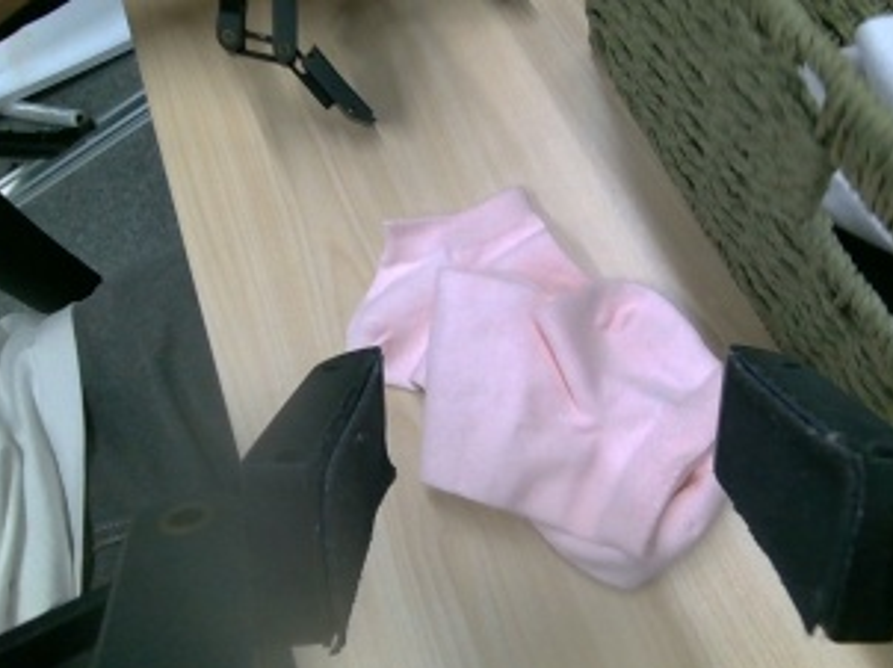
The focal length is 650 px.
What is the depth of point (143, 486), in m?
0.368
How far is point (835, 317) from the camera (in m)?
0.170
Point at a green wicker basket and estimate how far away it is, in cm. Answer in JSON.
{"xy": [681, 42], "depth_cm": 18.7}
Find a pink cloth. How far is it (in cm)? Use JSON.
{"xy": [569, 373], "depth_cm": 23.0}
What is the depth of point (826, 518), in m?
0.073
